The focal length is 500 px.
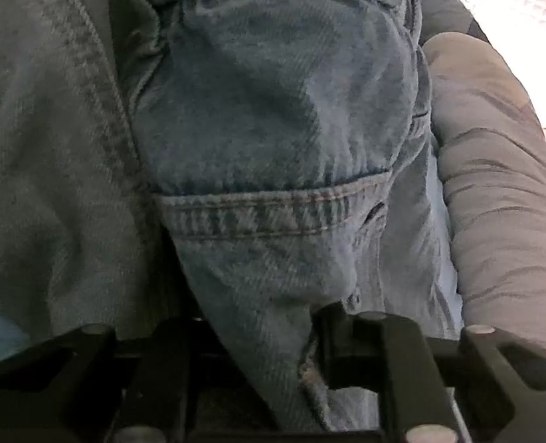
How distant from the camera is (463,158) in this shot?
79.4 centimetres

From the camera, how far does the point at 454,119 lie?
82.9 centimetres

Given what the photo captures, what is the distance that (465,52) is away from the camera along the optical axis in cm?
87.1

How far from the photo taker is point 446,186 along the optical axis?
0.81 meters

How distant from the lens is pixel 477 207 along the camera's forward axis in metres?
0.74

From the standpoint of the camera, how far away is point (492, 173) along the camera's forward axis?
75.3 cm

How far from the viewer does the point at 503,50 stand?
1.69 m

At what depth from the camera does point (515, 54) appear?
168.9cm

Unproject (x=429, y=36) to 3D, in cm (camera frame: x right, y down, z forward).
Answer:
(32.7, -38.2, 95.0)

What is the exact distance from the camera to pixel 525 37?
5.360 feet
